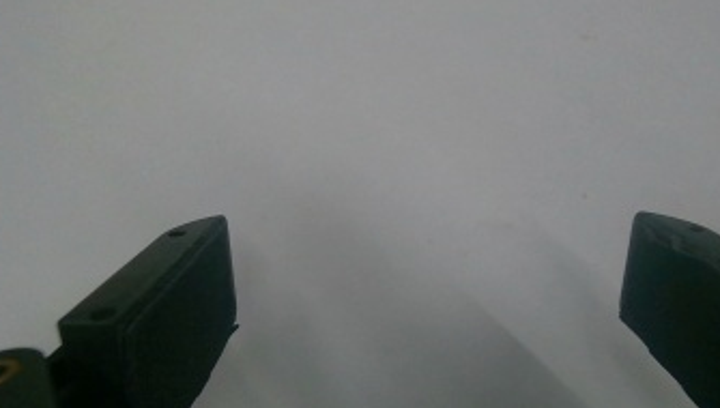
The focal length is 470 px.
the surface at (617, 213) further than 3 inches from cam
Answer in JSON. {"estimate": true}
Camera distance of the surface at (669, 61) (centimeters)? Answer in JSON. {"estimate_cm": 19.2}
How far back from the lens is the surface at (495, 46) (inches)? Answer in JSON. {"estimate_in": 7.0}
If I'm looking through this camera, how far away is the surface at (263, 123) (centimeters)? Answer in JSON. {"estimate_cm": 14.4}
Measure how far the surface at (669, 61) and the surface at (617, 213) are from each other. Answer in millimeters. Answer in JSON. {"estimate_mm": 94}
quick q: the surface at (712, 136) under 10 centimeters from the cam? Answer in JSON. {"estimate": false}
